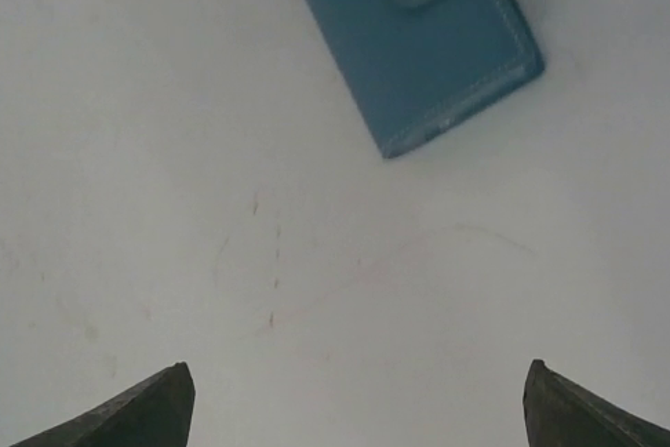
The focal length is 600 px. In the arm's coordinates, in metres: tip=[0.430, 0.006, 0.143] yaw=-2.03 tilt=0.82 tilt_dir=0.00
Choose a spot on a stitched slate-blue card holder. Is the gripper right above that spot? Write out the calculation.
Stitched slate-blue card holder: at (432, 44)
Spot straight below the gripper: (482, 305)
Offset right in the image ≈ -0.018 m
Offset up in the image ≈ 0.106 m
Image right, in the arm's axes = (cos(yaw), sin(yaw)) = (cos(-2.03), sin(-2.03)) = (-0.443, -0.896)
Image up, in the arm's axes = (-sin(yaw), cos(yaw)) = (0.896, -0.443)
Move = offset right · image right + offset up · image up = -0.018 · (-0.443, -0.896) + 0.106 · (0.896, -0.443) = (0.103, -0.031) m
New position = tip + move = (0.430, 0.006) + (0.103, -0.031) = (0.533, -0.025) m
Distance to move = √(0.103² + (-0.031)²) = 0.108 m
Lined up (within 0.02 m)? 0.108 ≥ 0.02, so no
